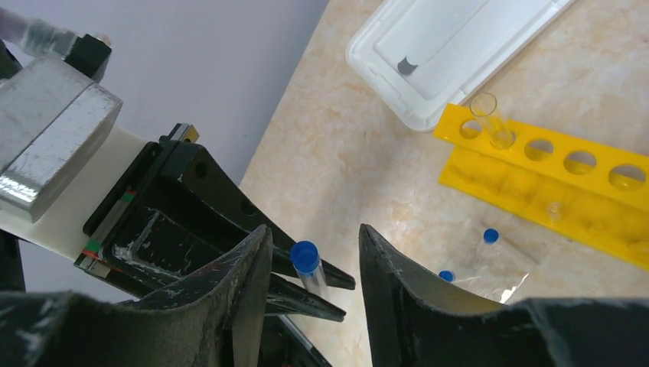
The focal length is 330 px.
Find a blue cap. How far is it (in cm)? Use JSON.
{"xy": [304, 258], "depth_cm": 17.1}
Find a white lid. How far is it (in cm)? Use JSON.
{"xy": [456, 37], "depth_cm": 44.8}
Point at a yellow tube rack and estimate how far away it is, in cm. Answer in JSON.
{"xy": [559, 179], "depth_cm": 27.9}
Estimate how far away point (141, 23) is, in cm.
46.7
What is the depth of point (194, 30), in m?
0.520
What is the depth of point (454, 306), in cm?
6.4
